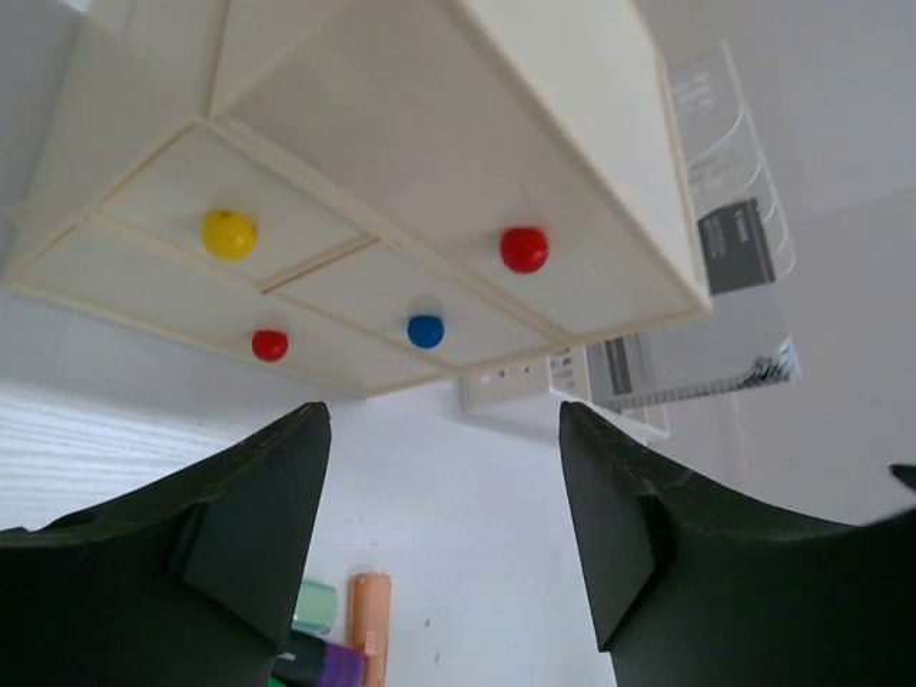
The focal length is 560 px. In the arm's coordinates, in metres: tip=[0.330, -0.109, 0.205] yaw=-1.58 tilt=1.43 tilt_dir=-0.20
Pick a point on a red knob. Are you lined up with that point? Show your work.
Red knob: at (525, 244)
Going straight down, the gripper lands at: (106, 498)
Error right in the image ≈ 0.042 m
Error up in the image ≈ 0.077 m
Image right, in the arm's axes = (cos(yaw), sin(yaw)) = (cos(-1.58), sin(-1.58)) = (-0.009, -1.000)
Image up, in the arm's axes = (-sin(yaw), cos(yaw)) = (1.000, -0.009)
Move = error right × image right + error up × image up = 0.042 × (-0.009, -1.000) + 0.077 × (1.000, -0.009) = (0.077, -0.043) m
Goal = tip + move = (0.330, -0.109) + (0.077, -0.043) = (0.407, -0.152) m
Length of the move = √(0.077² + (-0.043)²) = 0.088 m
Lined up (within 0.02 m)? 0.088 ≥ 0.02, so no
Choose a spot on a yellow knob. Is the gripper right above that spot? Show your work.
Yellow knob: at (231, 232)
Going straight down, the gripper lands at: (106, 498)
Error right in the image ≈ -0.031 m, after correcting for the viewing angle (in raw pixels, the point is right of the landing spot)
Error up in the image ≈ 0.075 m
Image right, in the arm's axes = (cos(yaw), sin(yaw)) = (cos(-1.58), sin(-1.58)) = (-0.009, -1.000)
Image up, in the arm's axes = (-sin(yaw), cos(yaw)) = (1.000, -0.009)
Move = error right × image right + error up × image up = -0.031 × (-0.009, -1.000) + 0.075 × (1.000, -0.009) = (0.075, 0.030) m
Goal = tip + move = (0.330, -0.109) + (0.075, 0.030) = (0.405, -0.079) m
Length of the move = √(0.075² + 0.030²) = 0.081 m
Lined up (within 0.02 m)? 0.081 ≥ 0.02, so no
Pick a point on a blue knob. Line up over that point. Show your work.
Blue knob: at (424, 328)
Going straight down, the gripper lands at: (106, 498)
Error right in the image ≈ 0.078 m
Error up in the image ≈ 0.083 m
Image right, in the arm's axes = (cos(yaw), sin(yaw)) = (cos(-1.58), sin(-1.58)) = (-0.009, -1.000)
Image up, in the arm's axes = (-sin(yaw), cos(yaw)) = (1.000, -0.009)
Move = error right × image right + error up × image up = 0.078 × (-0.009, -1.000) + 0.083 × (1.000, -0.009) = (0.082, -0.079) m
Goal = tip + move = (0.330, -0.109) + (0.082, -0.079) = (0.412, -0.188) m
Length of the move = √(0.082² + (-0.079)²) = 0.114 m
Lined up before moving (within 0.02 m)? 0.114 ≥ 0.02, so no
